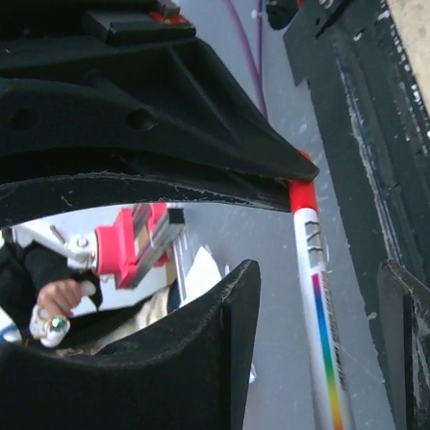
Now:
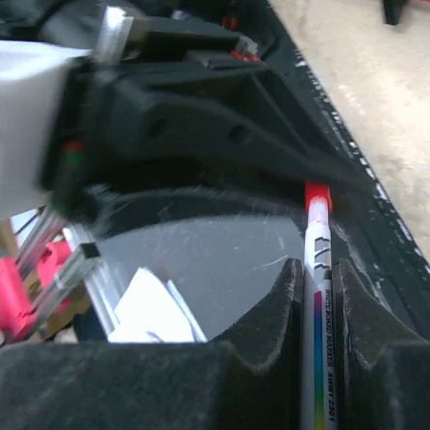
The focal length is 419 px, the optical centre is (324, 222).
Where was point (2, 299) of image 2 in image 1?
[116, 246]
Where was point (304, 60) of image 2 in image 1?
[388, 9]
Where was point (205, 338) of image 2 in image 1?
hidden
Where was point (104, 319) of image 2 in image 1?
[180, 286]
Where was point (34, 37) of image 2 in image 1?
out of view
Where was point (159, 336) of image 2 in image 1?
hidden
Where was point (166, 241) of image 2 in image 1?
[230, 222]
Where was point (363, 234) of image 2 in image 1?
[422, 268]
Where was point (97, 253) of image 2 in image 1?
[182, 220]
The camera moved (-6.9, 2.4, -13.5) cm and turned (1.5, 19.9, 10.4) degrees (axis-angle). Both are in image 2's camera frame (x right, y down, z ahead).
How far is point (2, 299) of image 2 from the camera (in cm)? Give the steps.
Same point in image 1: (116, 246)
Lens distortion: too large to triangulate
Estimated depth ≈ 83.8 cm
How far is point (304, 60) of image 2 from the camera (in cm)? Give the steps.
Same point in image 1: (388, 9)
Lens distortion: small
With the camera's turn undone = (388, 9) rotated by (-1.5, -19.9, -10.4) degrees = (202, 23)
Disparity in x = 202 − 304 = -102 px
Pixels from centre = 202 − 324 = -122 px
Depth = (focal length × move right − pixels from centre × move ahead) / disparity = (419 × (-6.9) − (-122) × (-13.5)) / (-102) = (-2891.1 − 1647) / (-102) = -4538.1 / (-102) = 44.5 cm
